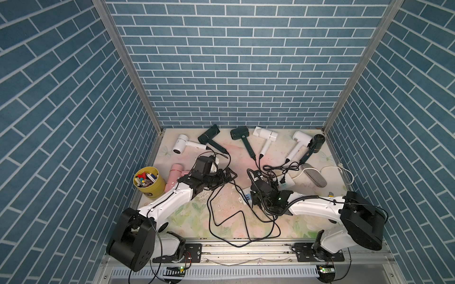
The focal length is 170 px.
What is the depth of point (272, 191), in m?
0.669
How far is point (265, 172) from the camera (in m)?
1.004
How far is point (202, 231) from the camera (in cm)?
81.5
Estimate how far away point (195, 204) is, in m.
0.894
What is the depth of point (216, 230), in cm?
81.3
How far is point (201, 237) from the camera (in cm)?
81.4
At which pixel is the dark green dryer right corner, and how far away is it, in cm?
(314, 145), 106.8 cm
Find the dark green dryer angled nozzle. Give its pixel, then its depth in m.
(207, 137), 1.114 m
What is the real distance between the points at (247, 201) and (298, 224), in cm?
26.6
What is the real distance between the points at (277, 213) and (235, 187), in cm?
35.2
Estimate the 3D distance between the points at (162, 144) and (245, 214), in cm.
71.2
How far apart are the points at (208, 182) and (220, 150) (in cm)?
39.4
